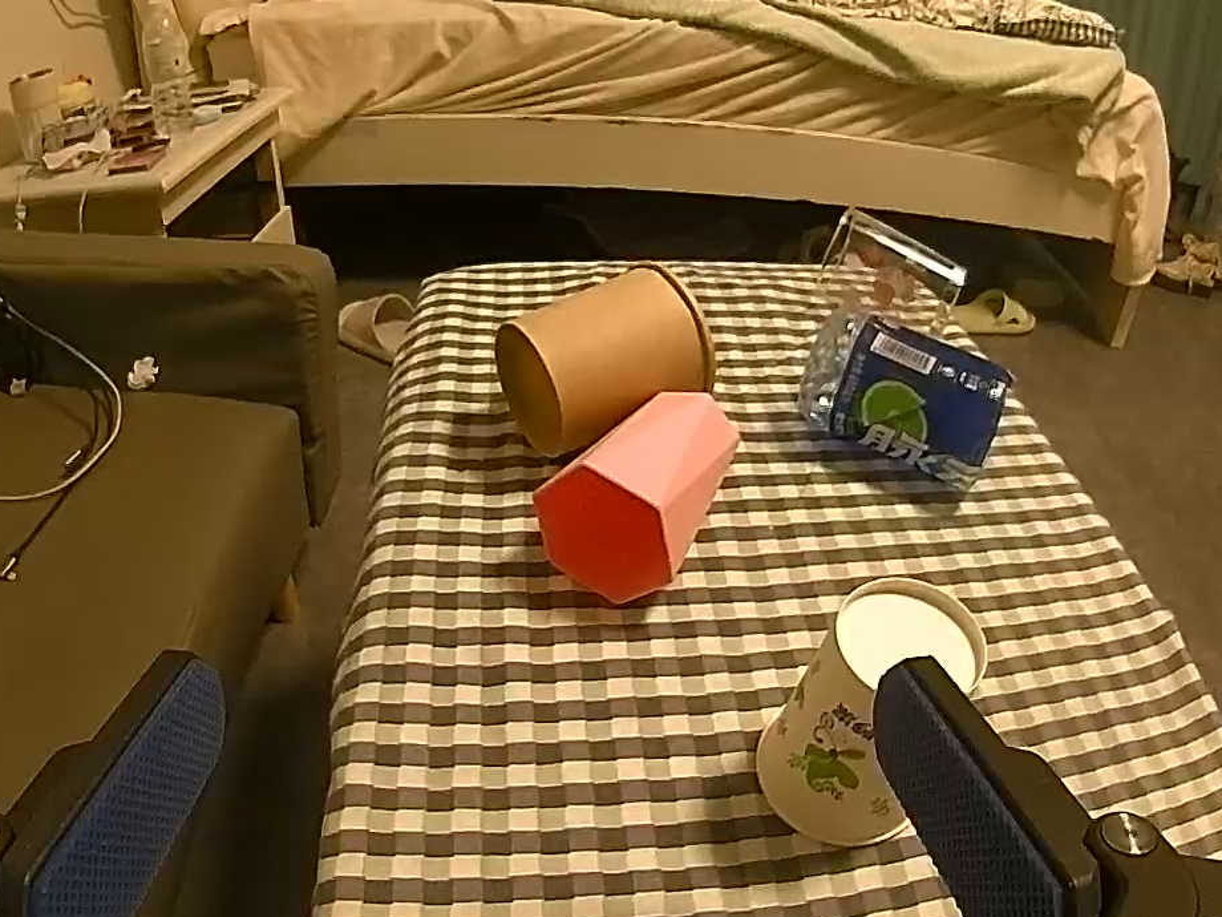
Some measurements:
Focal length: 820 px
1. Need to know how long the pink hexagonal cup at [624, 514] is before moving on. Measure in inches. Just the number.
4.2
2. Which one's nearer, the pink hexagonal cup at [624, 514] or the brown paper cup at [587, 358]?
pink hexagonal cup
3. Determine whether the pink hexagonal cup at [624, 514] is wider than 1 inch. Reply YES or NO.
YES
